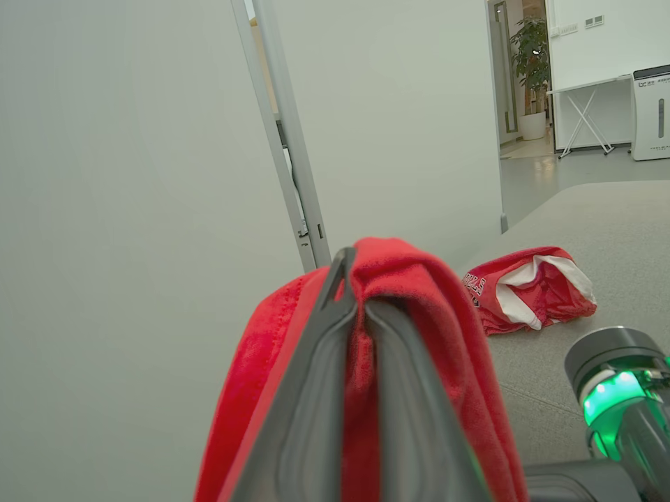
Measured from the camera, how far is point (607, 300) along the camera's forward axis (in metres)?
0.489

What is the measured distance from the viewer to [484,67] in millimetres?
1216

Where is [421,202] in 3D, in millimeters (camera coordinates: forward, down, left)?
(1037, -149, -267)

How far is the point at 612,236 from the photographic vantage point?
675mm

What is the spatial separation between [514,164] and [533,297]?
394.7 cm

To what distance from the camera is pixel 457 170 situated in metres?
1.153

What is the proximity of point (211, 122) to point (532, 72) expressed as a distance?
17.096 ft

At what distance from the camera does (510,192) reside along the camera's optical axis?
9.235 feet

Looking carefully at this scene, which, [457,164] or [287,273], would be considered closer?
[287,273]

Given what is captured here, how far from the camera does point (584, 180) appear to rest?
262.4 cm

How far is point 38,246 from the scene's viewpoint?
47.6cm

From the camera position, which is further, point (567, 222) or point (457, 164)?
point (457, 164)

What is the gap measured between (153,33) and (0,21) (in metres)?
0.192

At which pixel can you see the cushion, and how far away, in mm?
(657,222), 684 mm

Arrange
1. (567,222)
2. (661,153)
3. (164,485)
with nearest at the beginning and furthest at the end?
1. (164,485)
2. (567,222)
3. (661,153)

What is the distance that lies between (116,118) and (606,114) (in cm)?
416.5

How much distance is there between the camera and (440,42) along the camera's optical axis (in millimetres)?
1024

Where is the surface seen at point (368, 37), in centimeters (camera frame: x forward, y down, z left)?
(83.2, -53.6, -8.4)
